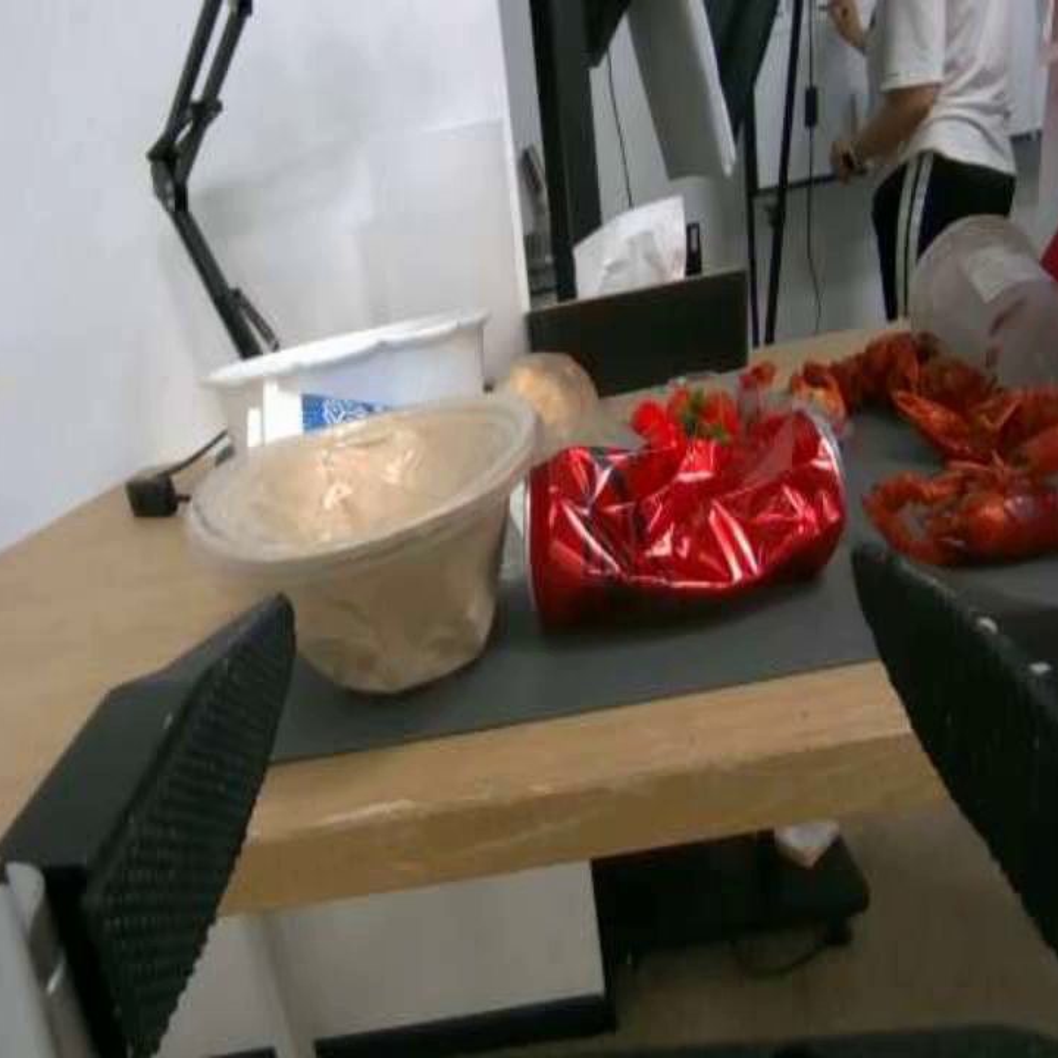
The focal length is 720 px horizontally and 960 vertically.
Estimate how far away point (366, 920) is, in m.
1.019
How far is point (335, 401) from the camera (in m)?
0.429
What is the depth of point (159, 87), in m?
0.775
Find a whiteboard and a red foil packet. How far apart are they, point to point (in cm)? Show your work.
Whiteboard: pixel (841, 71), depth: about 235.5 cm
Red foil packet: pixel (688, 523), depth: about 29.1 cm
Difference in the image plane: about 154.6 cm
Depth difference = 235.5 - 29.1 = 206.4 cm
Distance = sqrt(difference in the image plane^2 + depth difference^2) = sqrt(154.6^2 + 206.4^2) = 257.9 cm
